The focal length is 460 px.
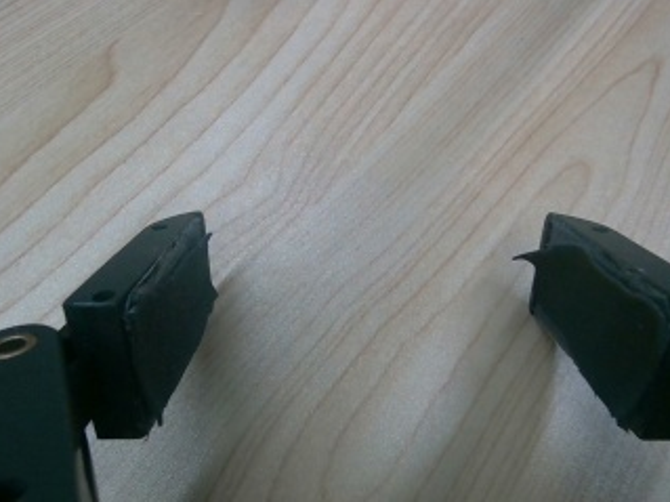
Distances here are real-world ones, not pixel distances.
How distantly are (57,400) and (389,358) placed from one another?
64mm

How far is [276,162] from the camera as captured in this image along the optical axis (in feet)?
0.394

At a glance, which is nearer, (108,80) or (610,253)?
(610,253)

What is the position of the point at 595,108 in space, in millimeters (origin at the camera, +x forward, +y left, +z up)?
(128, -74, 41)

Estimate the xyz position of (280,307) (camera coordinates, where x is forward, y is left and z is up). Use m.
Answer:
(0.103, 0.012, -0.013)

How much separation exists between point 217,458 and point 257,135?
80 mm

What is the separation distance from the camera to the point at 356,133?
0.124m

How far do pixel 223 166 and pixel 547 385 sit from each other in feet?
0.305

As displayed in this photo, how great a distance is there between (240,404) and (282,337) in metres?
0.016

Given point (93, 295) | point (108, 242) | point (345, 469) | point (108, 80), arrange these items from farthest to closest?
point (108, 80) > point (108, 242) > point (345, 469) > point (93, 295)

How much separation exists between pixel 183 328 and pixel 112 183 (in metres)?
0.059

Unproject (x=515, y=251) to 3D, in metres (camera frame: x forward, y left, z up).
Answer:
(0.109, -0.044, 0.000)

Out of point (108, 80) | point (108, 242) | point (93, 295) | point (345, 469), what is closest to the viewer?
point (93, 295)

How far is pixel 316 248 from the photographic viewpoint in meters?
0.109

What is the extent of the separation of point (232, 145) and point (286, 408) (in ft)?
0.227

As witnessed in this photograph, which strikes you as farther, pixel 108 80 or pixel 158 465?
pixel 108 80

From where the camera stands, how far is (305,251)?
109mm

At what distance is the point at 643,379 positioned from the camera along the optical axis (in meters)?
0.064

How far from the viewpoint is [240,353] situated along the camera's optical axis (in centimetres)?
9.9

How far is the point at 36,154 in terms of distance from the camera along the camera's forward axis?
121 millimetres

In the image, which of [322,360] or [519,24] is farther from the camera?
[519,24]

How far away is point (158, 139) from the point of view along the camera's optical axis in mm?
123

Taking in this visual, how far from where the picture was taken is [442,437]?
9.2 cm
